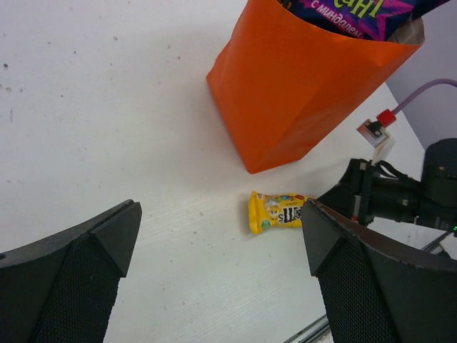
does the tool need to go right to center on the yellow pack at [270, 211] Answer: Yes
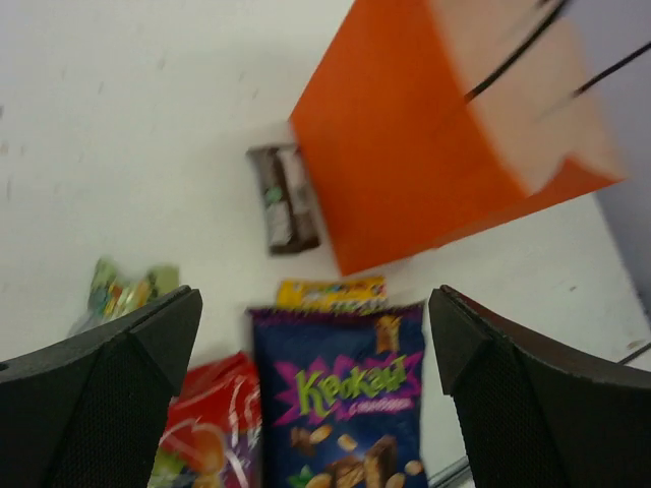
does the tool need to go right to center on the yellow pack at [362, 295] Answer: Yes
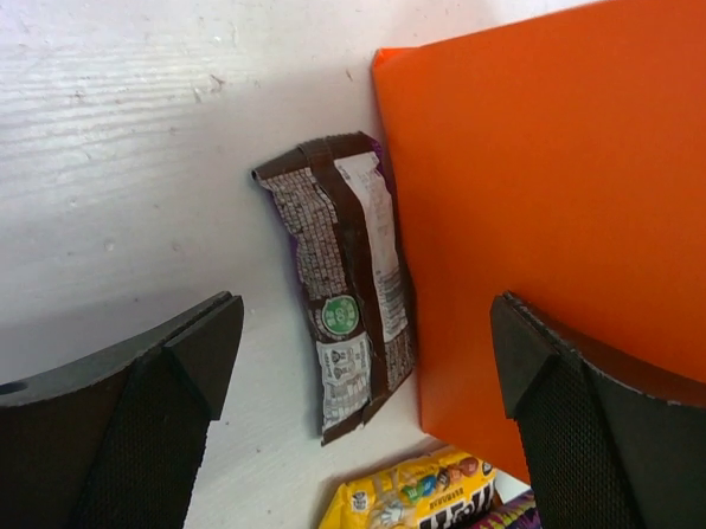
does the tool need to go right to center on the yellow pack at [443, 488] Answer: Yes
